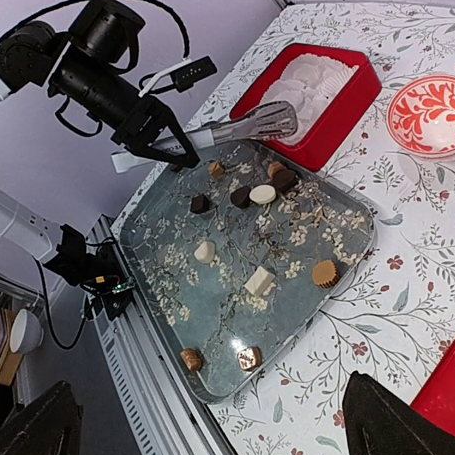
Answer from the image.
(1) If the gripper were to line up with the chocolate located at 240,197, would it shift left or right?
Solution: Should be right.
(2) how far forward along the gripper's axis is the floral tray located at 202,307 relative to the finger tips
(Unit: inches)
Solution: 12.3 inches.
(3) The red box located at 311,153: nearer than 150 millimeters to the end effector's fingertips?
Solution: no
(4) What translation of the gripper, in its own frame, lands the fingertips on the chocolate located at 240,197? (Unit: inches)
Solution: Shift 1.9 inches right, 3.2 inches down and 15.6 inches forward.
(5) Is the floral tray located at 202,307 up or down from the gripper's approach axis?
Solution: It's down in the gripper's frame.
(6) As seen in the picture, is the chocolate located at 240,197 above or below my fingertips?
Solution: The chocolate located at 240,197 appears above the fingertips in the picture.
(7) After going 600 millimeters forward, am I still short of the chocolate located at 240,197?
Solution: no
